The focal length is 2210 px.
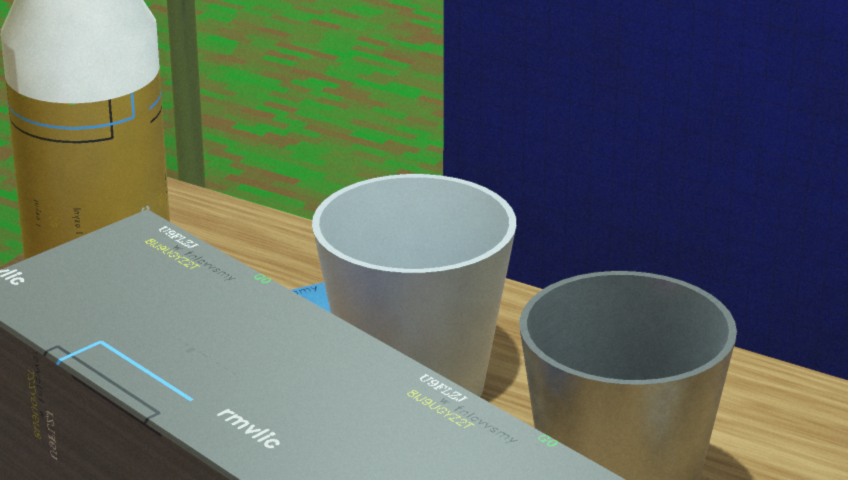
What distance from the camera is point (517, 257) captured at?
150.0cm

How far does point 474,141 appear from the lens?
58.16 inches

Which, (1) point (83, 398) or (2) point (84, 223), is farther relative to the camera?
(2) point (84, 223)

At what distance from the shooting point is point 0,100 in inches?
110.49

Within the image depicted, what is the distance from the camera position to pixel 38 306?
490 millimetres

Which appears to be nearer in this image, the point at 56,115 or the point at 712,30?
the point at 56,115

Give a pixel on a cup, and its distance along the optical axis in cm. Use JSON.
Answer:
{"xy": [419, 237], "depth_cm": 100.2}

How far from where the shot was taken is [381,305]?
0.932 m

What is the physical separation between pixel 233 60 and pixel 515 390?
6.438 ft

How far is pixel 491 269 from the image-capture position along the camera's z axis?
93.7cm

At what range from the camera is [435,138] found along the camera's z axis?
2.709 m

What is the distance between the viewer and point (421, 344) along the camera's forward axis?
3.093ft

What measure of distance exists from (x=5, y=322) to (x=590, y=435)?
1.341 ft

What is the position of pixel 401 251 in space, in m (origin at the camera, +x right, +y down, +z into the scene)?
(-0.010, 0.005, 1.004)

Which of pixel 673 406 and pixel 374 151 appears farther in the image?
pixel 374 151

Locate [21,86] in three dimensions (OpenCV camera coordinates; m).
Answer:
(-0.177, -0.068, 0.973)

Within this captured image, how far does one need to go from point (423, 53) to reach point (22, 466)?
2.448 meters

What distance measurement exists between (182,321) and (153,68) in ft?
1.693
